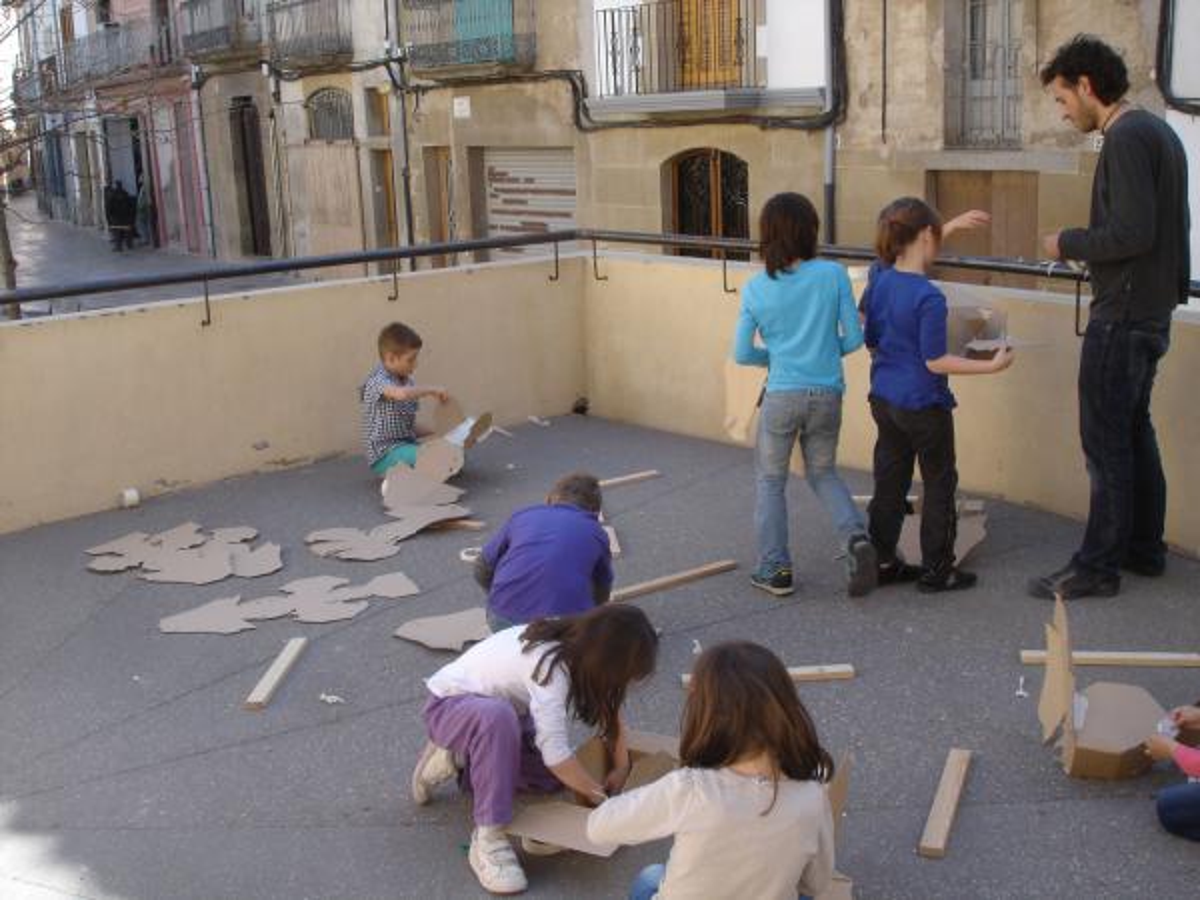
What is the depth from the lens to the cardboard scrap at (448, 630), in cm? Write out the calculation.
Edge pixels: (396, 637), (488, 620)
Actual size across the line of sight ≈ 36.2 cm
Apparent size = sqrt((488 - 396)^2 + (637 - 620)^2) = 94 px
Focal length ≈ 1450 px
Distance = focal length * actual size / apparent size = 1450 * 36.2 / 94 = 558.4 cm
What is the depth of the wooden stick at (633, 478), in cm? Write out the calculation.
Edge pixels: (600, 484), (660, 472)
Actual size across the line of sight ≈ 33.1 cm
Apparent size = sqrt((660 - 600)^2 + (484 - 472)^2) = 61 px
Distance = focal length * actual size / apparent size = 1450 * 33.1 / 61 = 786.8 cm
